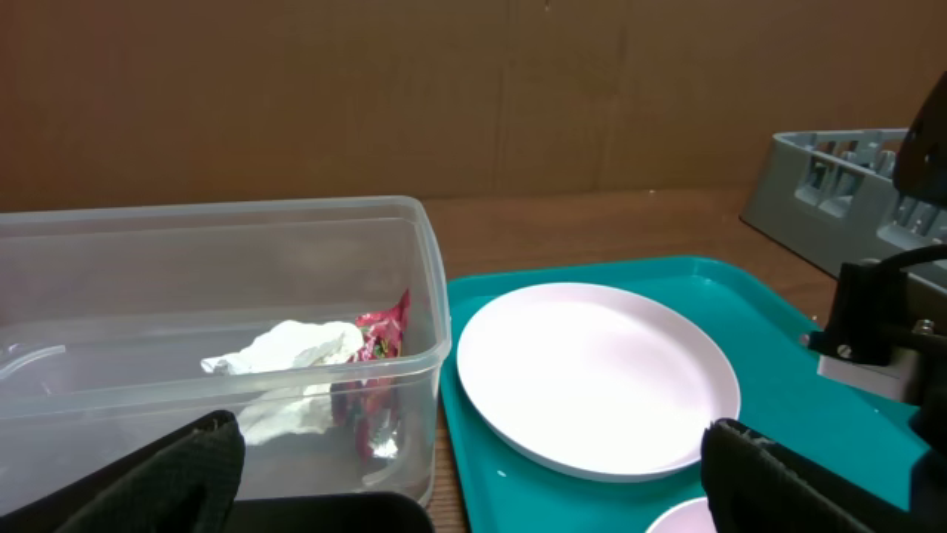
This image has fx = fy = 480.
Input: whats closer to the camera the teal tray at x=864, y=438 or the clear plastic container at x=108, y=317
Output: The teal tray is the nearer one.
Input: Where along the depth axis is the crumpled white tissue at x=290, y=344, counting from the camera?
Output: 30.2 cm from the camera.
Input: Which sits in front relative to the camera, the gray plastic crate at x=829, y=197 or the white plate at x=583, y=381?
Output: The white plate, by the look of it.
